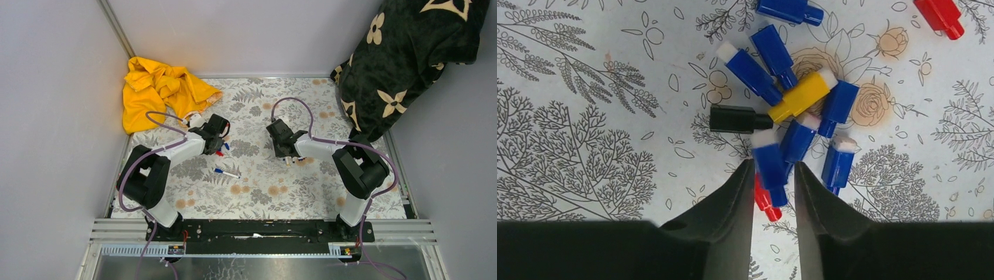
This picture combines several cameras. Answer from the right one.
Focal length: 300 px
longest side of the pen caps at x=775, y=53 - 3 cm.
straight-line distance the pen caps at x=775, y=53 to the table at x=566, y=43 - 10 cm.
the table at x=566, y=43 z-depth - 14 cm.
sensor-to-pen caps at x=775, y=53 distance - 15 cm.
